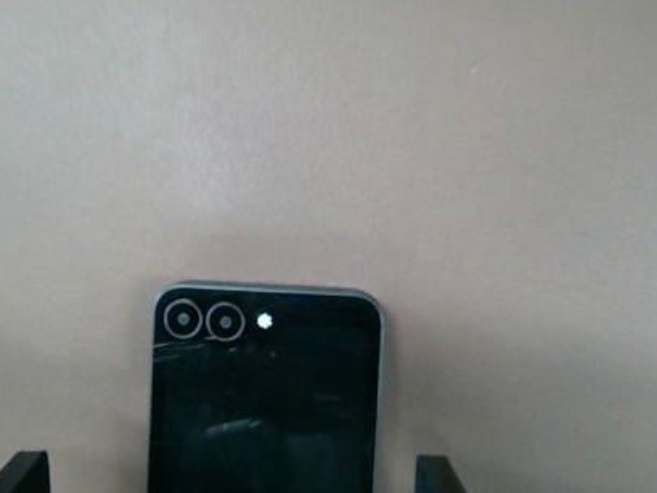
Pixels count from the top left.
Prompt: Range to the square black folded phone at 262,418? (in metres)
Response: 0.196

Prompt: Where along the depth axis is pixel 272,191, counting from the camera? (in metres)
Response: 0.207

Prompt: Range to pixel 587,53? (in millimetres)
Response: 207

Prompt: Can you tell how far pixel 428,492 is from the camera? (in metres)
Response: 0.136

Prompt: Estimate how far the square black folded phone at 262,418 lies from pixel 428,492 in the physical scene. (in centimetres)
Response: 7.4

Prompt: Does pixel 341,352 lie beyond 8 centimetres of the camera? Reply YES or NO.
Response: YES

